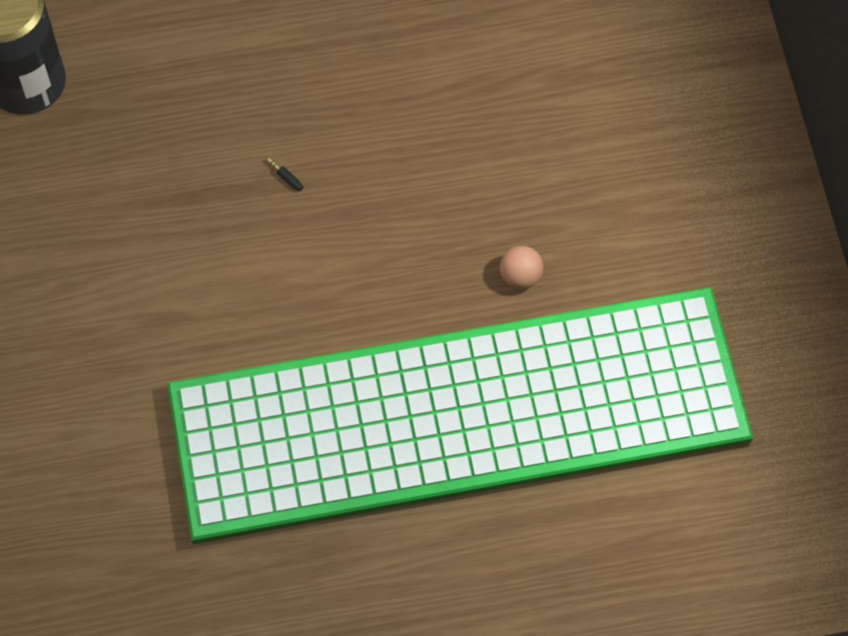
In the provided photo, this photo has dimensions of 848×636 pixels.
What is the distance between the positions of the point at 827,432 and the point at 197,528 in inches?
19.28

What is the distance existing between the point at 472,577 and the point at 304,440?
0.164 m

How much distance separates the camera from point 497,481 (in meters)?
1.561

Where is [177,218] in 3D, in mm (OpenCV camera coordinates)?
(-200, -80, 1664)

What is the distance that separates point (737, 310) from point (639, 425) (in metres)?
0.134

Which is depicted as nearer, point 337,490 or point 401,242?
point 337,490

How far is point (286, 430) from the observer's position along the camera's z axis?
157.6cm

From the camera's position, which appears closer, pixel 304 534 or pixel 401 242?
pixel 304 534

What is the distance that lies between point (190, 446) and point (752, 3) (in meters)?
0.613

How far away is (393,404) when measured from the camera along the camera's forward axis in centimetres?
158.2

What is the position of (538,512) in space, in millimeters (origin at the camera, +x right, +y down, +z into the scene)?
(87, 148, 1565)

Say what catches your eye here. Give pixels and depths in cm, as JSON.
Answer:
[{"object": "plug", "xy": [287, 176], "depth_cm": 167.1}]

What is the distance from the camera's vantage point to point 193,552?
1551mm

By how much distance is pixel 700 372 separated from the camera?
1.598 meters

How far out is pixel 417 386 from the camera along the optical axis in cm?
158.8

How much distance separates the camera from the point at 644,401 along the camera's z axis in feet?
5.198

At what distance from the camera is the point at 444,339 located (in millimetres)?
1607
